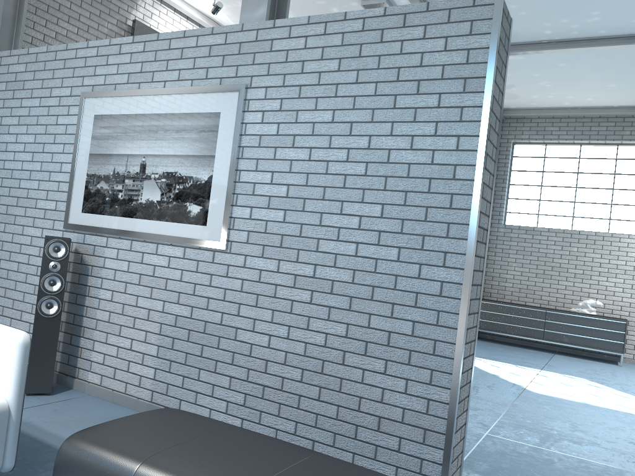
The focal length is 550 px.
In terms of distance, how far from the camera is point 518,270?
944cm

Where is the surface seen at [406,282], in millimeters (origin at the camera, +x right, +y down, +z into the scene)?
(448, 226, 2766)

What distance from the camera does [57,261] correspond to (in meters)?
3.63

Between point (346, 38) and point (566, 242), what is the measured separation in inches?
290

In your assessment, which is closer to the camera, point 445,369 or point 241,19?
point 445,369

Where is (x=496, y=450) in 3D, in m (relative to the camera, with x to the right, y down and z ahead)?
(1.18, 1.40, 3.62)

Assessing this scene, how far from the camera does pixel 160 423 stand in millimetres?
2352

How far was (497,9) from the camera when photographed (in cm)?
265

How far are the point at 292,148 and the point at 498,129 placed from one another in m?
1.13

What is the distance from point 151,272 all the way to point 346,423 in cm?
161

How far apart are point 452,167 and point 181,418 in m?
1.73

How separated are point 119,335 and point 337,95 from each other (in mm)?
2136

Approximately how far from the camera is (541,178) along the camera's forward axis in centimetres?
956

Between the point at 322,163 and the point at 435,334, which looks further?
the point at 322,163

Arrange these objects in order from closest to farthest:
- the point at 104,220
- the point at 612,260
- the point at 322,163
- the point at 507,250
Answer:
the point at 322,163
the point at 104,220
the point at 612,260
the point at 507,250

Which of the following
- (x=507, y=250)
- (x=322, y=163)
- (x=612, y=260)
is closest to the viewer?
(x=322, y=163)

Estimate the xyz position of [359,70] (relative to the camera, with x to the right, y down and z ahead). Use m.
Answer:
(0.23, -0.91, 2.98)

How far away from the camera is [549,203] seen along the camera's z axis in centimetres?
947

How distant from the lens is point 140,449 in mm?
2069

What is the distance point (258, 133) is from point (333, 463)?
192 centimetres

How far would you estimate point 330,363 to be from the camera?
2928mm

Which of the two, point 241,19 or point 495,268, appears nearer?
point 241,19

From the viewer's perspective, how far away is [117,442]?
83.3 inches
